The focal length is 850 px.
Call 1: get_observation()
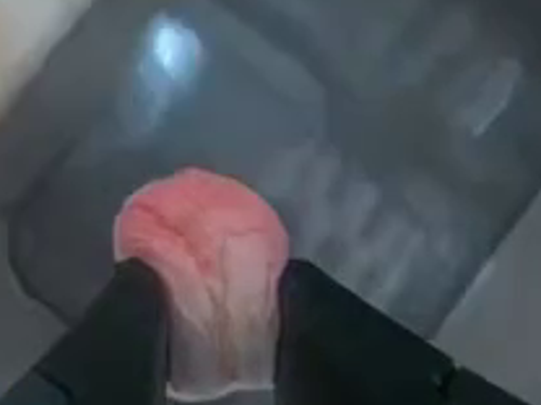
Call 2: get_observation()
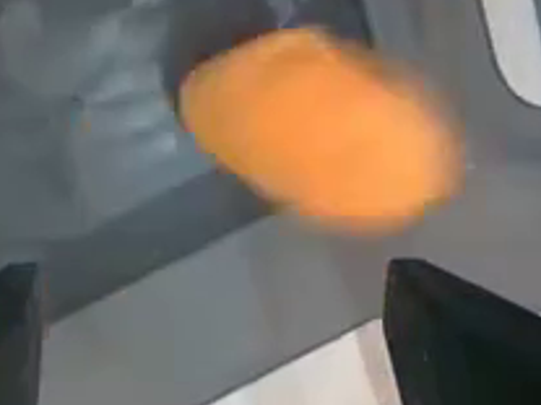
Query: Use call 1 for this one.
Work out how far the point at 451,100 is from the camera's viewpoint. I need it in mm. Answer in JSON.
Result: {"answer_mm": 265}
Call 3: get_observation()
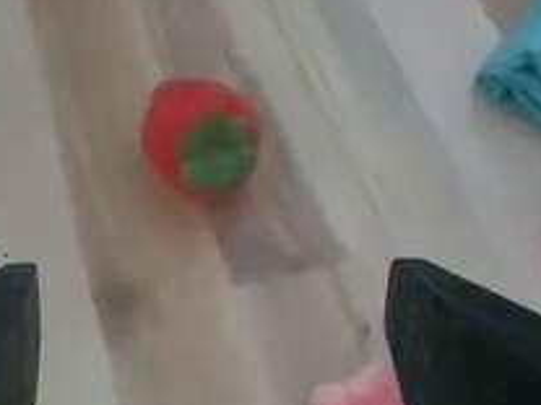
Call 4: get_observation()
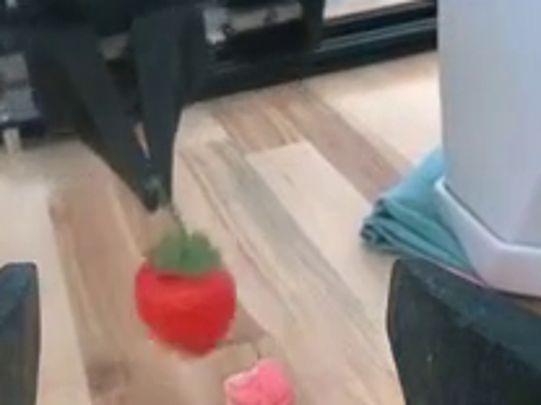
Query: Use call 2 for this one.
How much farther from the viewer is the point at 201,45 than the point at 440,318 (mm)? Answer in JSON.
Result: {"answer_mm": 141}
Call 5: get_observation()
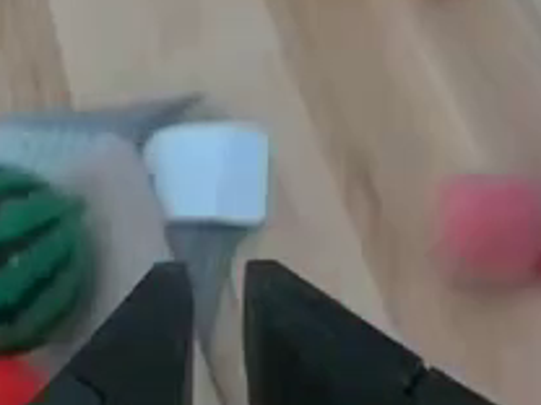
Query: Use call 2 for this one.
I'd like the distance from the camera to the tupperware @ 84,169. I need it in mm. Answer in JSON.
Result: {"answer_mm": 237}
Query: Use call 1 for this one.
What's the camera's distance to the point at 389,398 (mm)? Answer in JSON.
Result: {"answer_mm": 72}
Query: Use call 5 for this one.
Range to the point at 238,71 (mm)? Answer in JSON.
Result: {"answer_mm": 307}
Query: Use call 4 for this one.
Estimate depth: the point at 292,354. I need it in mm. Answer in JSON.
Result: {"answer_mm": 379}
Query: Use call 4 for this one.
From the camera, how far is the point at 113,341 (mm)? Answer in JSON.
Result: {"answer_mm": 392}
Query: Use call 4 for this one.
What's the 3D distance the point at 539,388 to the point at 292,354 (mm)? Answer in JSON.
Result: {"answer_mm": 306}
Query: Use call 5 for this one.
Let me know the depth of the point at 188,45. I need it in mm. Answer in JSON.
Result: {"answer_mm": 320}
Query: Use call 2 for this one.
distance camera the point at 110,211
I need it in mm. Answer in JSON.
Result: {"answer_mm": 245}
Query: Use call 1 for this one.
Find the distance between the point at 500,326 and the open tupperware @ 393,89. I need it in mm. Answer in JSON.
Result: {"answer_mm": 78}
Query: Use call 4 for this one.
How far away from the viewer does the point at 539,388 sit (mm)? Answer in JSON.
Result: {"answer_mm": 78}
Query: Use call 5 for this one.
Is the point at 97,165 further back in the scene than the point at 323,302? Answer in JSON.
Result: {"answer": true}
